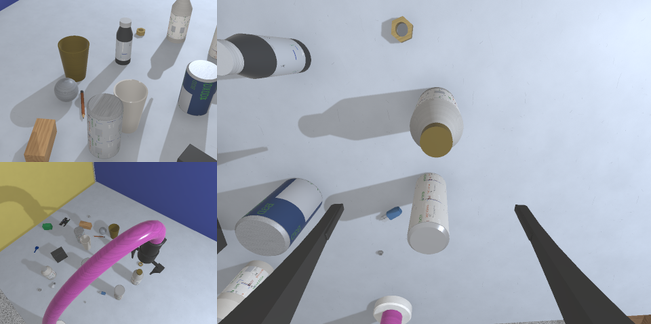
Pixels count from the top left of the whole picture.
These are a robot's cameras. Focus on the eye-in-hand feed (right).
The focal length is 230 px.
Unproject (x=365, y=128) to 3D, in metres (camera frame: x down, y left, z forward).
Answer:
(-0.053, 0.108, 0.361)

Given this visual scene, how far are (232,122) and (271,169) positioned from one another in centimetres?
9.0

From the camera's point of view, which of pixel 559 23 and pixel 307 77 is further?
pixel 307 77

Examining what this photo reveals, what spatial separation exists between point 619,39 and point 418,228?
0.360 meters

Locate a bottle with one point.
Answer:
(436,119)

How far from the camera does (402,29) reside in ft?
0.990

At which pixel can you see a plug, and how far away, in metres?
[391,214], 0.415 metres

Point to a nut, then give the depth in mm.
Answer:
[395, 27], 289 mm

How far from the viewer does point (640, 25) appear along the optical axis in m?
0.296

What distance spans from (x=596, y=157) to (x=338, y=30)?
43.2cm

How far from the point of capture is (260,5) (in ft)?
0.960

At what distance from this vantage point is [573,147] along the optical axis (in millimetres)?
369

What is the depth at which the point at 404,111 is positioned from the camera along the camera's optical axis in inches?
13.70

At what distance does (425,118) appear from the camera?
22.5cm

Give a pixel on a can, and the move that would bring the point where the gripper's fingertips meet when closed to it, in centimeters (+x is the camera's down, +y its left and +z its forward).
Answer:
[429,215], offset (4.1, 0.3, 15.0)

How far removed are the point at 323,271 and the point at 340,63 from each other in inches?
17.19

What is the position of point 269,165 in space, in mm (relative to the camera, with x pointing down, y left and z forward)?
(6, 281, 392)

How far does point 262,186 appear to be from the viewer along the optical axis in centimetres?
41.0

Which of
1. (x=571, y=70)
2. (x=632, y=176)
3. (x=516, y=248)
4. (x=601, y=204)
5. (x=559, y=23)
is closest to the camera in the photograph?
(x=559, y=23)

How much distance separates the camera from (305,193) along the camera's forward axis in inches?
14.77

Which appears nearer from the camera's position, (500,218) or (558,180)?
(558,180)
